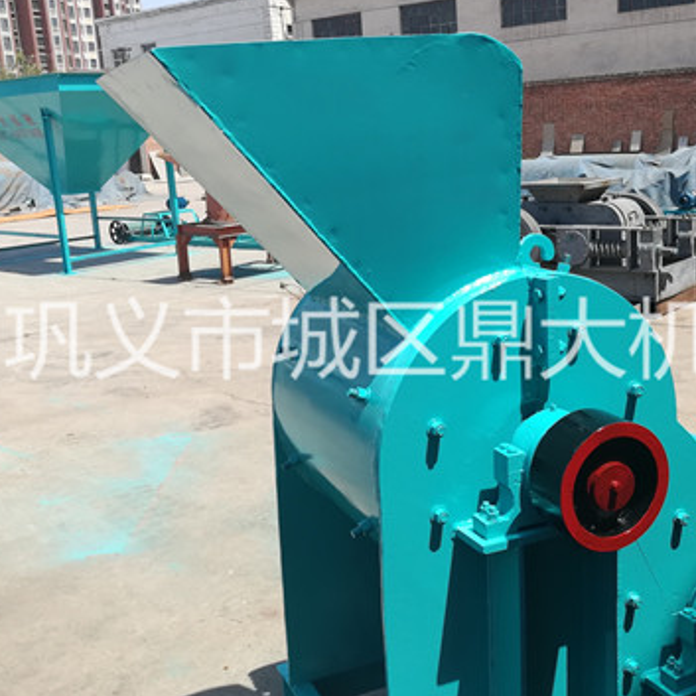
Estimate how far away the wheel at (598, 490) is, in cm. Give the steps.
Endpoints: (597, 409), (597, 552)
True size ≈ 26.4 cm
Size in pixels = 552 - 409 = 143 px
Focal length ≈ 890 px
Depth = focal length · true size / size in pixels = 890 · 26.4 / 143 = 164.3 cm
